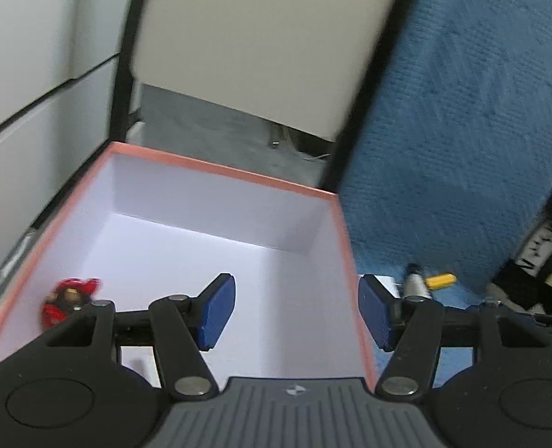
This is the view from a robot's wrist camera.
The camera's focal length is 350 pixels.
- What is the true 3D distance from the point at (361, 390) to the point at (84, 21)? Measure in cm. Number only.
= 63.3
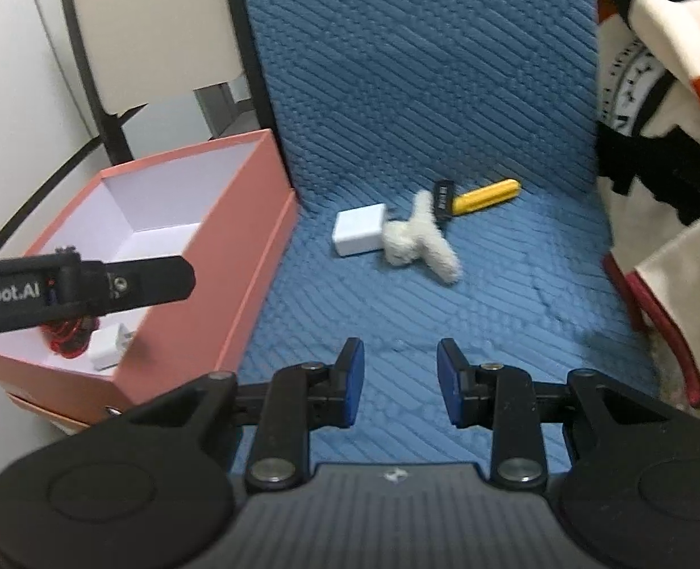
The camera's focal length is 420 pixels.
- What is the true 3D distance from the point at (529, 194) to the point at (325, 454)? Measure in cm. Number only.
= 35.0
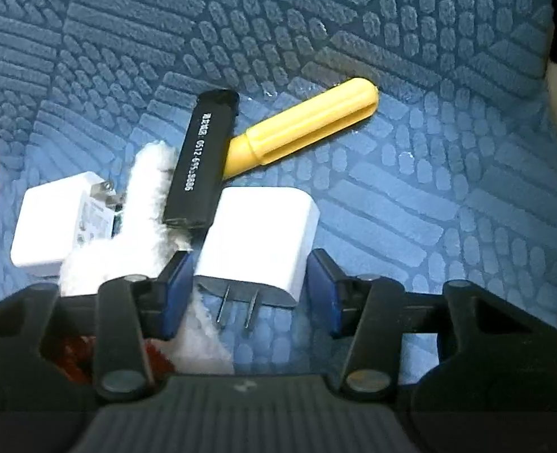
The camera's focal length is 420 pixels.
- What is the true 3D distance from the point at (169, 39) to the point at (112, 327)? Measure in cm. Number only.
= 15.3
